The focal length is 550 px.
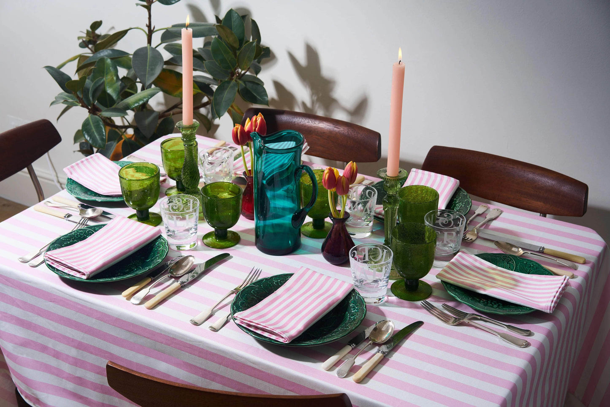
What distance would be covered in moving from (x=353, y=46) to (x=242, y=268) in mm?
1301

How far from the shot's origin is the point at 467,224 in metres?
1.30

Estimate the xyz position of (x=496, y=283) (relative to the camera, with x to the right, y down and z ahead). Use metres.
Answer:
(0.36, 0.15, 1.04)

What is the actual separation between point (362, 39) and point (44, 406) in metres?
1.61

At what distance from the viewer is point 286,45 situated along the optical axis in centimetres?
229

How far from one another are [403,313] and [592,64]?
1.24 metres

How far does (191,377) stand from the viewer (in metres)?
0.96

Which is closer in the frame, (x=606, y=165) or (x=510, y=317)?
(x=510, y=317)

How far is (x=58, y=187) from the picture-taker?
314 cm

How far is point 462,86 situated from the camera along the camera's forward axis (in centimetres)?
199

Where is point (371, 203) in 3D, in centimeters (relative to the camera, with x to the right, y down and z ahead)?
(15, 0, 124)

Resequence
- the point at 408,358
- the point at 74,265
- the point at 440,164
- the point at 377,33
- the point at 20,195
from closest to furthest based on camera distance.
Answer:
the point at 408,358
the point at 74,265
the point at 440,164
the point at 377,33
the point at 20,195

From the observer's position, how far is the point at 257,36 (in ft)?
7.23

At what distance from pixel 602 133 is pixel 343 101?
3.13ft

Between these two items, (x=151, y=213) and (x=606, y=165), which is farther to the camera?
(x=606, y=165)

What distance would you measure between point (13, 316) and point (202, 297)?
0.43 m

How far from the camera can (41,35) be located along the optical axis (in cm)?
288

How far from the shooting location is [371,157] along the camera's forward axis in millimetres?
1769

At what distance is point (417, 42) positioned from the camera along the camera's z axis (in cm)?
200

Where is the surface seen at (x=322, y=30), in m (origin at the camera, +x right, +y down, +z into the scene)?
(0.07, -0.69, 2.18)

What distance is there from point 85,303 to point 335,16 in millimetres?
1527

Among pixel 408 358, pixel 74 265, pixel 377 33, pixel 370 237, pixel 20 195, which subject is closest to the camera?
pixel 408 358
